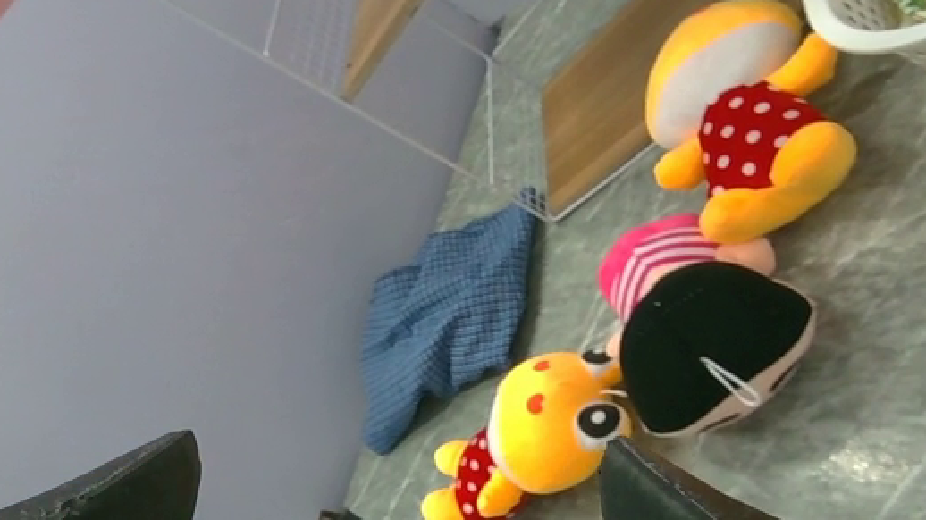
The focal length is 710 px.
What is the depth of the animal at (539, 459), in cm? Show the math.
True size ≈ 8.1 cm
Edges: (489, 414), (570, 487)
Apparent size = √((570 - 489)² + (487 - 414)²) = 109 px
Depth = focal length · true size / apparent size = 710 · 8.1 / 109 = 52.8 cm
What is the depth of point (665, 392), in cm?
42.5
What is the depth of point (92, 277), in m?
0.783
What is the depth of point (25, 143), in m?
0.744
